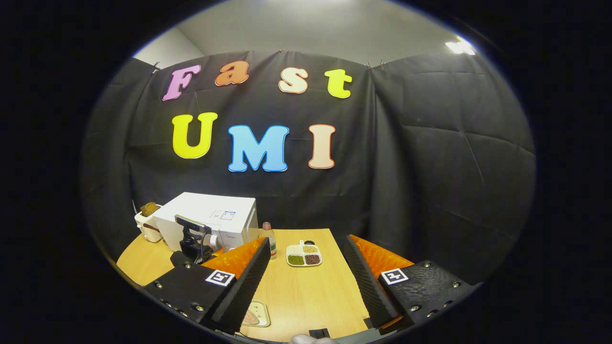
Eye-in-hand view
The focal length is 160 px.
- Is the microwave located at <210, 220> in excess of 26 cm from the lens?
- yes
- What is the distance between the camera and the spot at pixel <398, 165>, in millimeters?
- 695 mm
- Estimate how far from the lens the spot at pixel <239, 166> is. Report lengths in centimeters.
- 80.5 cm
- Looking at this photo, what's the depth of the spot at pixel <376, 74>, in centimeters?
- 75.2 cm
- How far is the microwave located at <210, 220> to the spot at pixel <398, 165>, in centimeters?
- 88.6 cm
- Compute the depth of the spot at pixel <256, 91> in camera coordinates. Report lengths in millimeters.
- 733 mm
